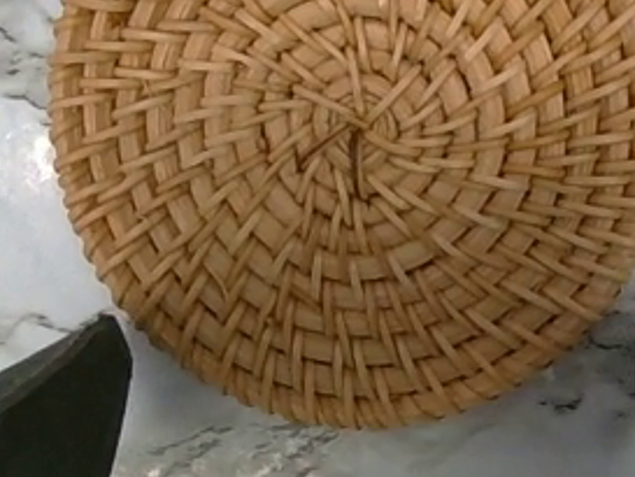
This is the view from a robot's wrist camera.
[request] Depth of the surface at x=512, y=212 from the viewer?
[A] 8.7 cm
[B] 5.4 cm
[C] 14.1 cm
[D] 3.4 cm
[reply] C
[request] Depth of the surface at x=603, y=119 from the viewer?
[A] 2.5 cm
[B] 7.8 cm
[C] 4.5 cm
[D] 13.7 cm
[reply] D
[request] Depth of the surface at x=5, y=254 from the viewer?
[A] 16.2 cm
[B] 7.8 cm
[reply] A
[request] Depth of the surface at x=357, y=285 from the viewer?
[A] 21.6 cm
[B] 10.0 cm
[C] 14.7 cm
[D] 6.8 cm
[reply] C
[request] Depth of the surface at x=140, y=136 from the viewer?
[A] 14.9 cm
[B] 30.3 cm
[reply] A
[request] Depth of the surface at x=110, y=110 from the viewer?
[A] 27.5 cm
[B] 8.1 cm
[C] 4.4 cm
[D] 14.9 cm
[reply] D
